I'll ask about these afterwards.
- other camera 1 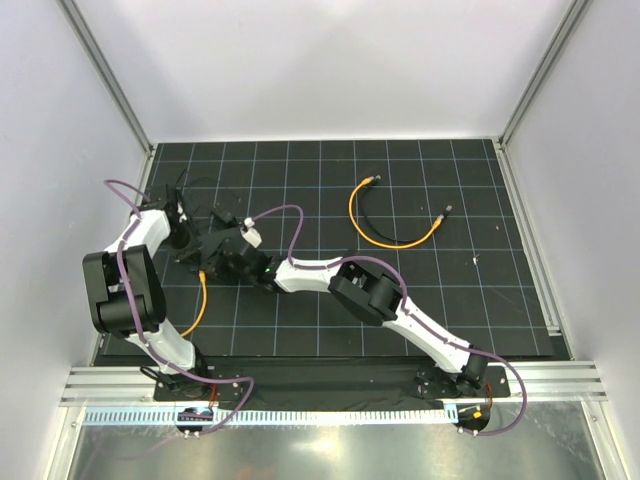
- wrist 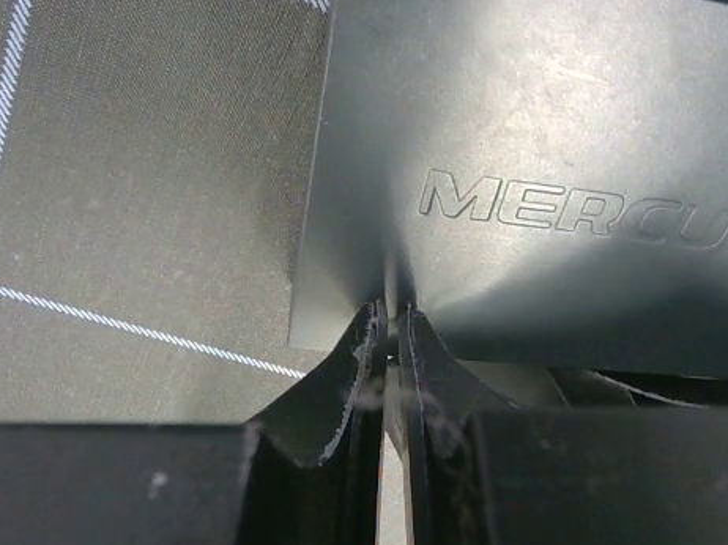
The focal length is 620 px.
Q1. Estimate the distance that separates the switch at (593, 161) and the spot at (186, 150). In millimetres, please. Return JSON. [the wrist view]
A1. {"estimate_mm": 94}

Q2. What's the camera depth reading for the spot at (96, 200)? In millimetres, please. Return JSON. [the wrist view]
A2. {"estimate_mm": 158}

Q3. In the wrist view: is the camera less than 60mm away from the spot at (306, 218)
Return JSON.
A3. {"estimate": false}

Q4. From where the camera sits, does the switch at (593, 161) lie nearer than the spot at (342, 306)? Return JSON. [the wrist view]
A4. {"estimate": true}

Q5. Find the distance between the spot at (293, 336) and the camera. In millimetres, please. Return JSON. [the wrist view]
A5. {"estimate_mm": 154}

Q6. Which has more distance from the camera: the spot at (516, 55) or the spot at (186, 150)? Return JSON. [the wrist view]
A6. {"estimate": "spot at (186, 150)"}

